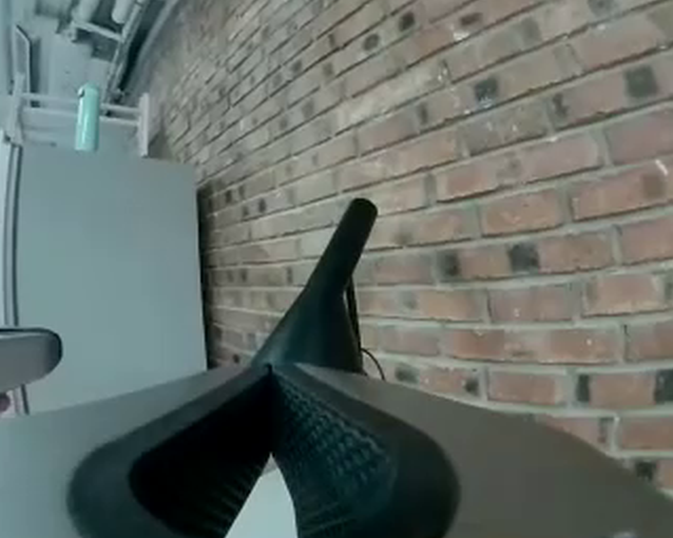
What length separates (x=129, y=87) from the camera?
1.60m

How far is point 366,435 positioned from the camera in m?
0.07

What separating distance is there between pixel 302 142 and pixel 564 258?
20.47 inches

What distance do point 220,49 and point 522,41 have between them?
0.90 meters

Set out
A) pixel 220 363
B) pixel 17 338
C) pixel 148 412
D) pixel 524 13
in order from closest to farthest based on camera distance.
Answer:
pixel 148 412 → pixel 17 338 → pixel 524 13 → pixel 220 363

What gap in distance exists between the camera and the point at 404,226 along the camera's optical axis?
51.9 centimetres

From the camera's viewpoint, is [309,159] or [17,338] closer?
[17,338]

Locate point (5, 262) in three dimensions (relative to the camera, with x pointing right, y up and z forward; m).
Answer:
(-0.708, -0.024, 0.479)

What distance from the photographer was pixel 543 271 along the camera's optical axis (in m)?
0.40

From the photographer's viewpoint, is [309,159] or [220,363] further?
[220,363]

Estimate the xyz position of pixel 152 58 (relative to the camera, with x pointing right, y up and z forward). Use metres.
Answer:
(-0.972, 1.115, 1.286)

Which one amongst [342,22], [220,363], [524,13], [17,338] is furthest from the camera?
[220,363]

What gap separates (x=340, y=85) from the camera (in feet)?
1.83

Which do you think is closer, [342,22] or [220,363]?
[342,22]

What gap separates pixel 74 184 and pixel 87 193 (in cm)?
3.8

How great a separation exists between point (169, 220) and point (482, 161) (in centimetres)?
75.6

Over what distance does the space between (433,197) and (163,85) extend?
4.536ft

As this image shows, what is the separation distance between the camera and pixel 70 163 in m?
0.58

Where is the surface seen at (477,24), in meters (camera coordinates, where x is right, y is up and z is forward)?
(0.227, 0.348, 0.378)

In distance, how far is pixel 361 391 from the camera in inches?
3.84

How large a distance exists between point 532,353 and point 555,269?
0.12 meters

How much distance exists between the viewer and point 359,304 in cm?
59.6

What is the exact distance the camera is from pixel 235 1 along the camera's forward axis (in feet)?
2.48
